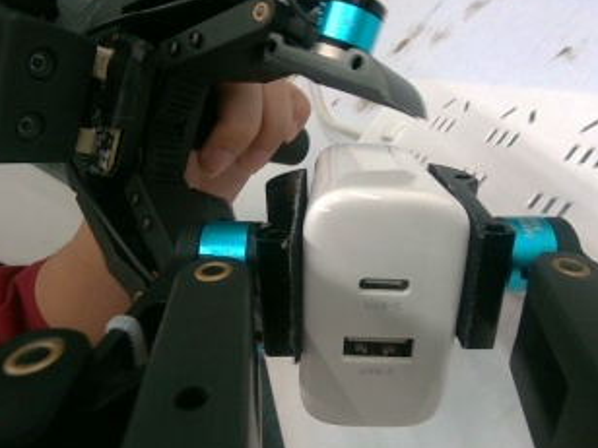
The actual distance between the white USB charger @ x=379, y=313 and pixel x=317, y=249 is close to two centimetres.
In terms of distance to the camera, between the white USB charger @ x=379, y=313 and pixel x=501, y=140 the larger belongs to pixel x=501, y=140.
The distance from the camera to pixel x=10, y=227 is two hundred one centimetres.
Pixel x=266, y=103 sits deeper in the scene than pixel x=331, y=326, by ten centimetres.
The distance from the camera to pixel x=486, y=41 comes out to twenty-nine centimetres.
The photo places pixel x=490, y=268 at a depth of eight centimetres.
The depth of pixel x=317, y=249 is eight centimetres.
